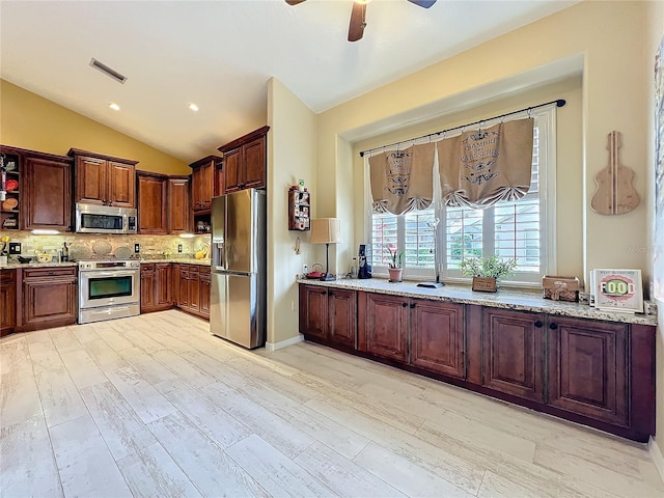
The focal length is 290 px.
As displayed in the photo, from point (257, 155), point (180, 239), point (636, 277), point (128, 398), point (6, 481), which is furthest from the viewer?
point (180, 239)

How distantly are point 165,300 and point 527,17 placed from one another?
6697mm

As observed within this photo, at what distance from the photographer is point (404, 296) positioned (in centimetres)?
290

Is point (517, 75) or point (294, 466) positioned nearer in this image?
point (294, 466)

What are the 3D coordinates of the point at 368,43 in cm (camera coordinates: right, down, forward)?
(38, -212, 294)

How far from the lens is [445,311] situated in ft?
8.63

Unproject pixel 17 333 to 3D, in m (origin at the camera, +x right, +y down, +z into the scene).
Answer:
(-4.63, 1.24, 4.20)

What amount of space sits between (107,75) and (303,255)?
3.82 meters

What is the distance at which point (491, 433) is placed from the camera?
1.98 metres

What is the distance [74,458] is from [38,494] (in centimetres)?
26

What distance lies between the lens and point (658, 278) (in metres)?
1.66

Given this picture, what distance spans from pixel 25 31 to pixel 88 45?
0.72 metres

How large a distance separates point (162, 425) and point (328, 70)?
383 cm

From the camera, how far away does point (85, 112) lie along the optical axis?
17.0ft

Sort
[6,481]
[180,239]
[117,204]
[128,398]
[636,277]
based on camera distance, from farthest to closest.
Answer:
[180,239], [117,204], [128,398], [636,277], [6,481]

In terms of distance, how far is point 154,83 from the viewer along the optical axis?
161 inches

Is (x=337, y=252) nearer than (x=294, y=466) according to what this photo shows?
No

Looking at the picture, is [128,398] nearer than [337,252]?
Yes

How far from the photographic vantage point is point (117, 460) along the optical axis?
1705mm

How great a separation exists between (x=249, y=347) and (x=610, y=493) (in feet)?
10.6

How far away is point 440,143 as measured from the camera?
3.35 meters

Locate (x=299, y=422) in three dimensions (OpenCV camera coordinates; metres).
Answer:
(-0.24, 1.27, 2.09)

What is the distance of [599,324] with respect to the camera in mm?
1958
